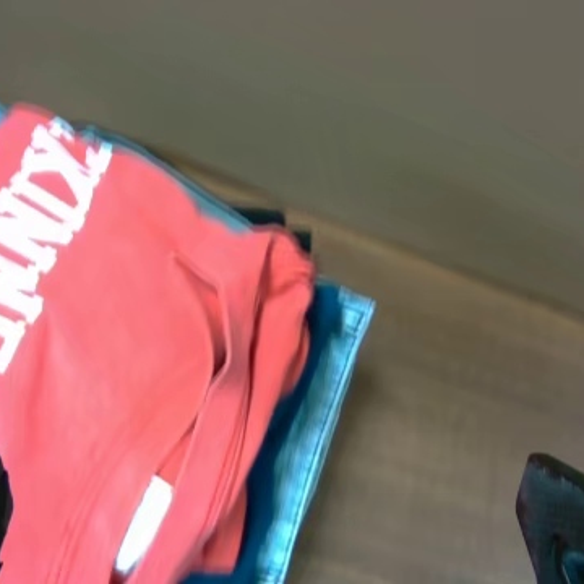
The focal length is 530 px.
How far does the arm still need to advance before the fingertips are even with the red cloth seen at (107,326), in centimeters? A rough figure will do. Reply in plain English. The along-axis distance from the fingertips to the red cloth seen at (107,326) works out to 13 cm.
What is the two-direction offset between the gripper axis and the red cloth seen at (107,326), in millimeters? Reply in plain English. The sideways and vertical offset from the gripper's axis to the red cloth seen at (107,326) is 69 mm to the left and 42 mm down.
